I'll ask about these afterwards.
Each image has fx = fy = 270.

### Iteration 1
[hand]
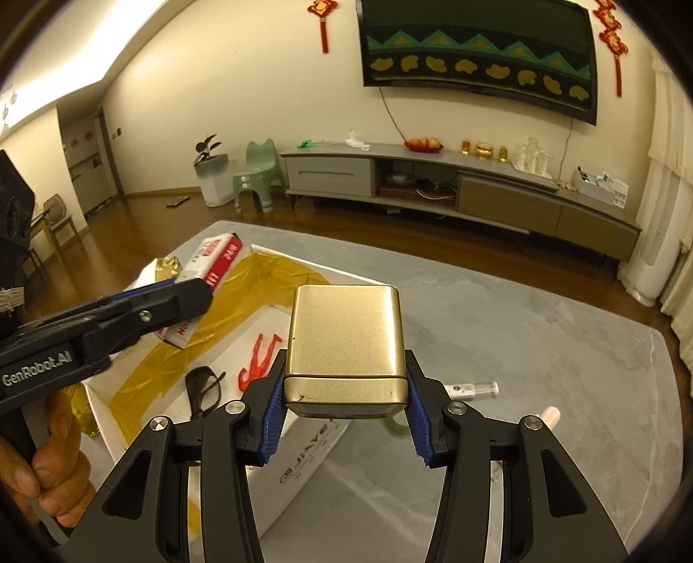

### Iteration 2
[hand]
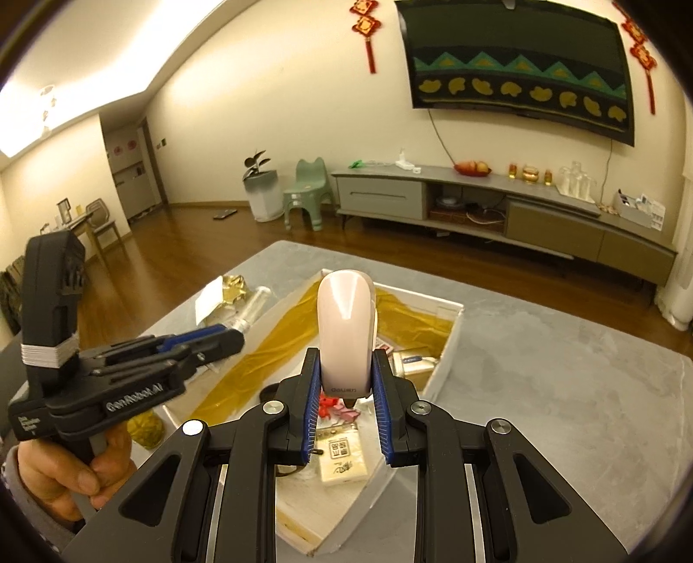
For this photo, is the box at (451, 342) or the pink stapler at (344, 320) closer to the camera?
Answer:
The pink stapler.
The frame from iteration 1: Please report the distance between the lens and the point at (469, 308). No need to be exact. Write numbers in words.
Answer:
Four hundred millimetres.
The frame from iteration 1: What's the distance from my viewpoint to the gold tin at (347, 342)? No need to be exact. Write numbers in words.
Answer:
Ninety-eight millimetres.
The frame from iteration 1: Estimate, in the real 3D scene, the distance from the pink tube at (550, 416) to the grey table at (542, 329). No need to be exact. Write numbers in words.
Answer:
One hundred eighty-six millimetres.
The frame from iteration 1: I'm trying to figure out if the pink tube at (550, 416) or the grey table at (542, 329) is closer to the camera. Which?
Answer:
The pink tube.
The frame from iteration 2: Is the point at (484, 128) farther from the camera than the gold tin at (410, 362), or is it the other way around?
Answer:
The point at (484, 128).
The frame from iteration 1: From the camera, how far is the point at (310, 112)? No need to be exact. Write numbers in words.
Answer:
One thousand six hundred fourteen millimetres.
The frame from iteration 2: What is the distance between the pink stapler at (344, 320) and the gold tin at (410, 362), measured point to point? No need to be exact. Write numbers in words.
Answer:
Two hundred fifty-five millimetres.
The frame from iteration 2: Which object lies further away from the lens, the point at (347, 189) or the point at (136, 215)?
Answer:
The point at (136, 215).
